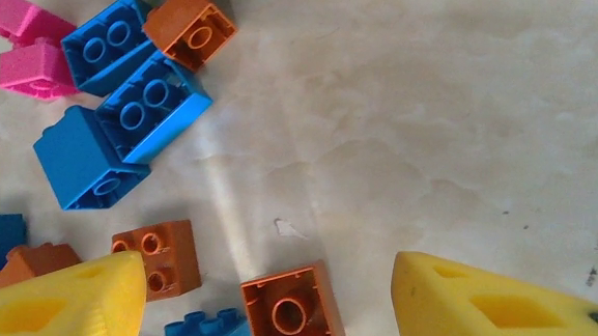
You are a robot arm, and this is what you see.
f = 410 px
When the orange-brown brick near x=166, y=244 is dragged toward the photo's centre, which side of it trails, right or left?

left

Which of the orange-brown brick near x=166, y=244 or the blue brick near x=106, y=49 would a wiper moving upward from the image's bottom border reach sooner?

the orange-brown brick

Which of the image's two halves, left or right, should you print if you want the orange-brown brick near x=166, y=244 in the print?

left

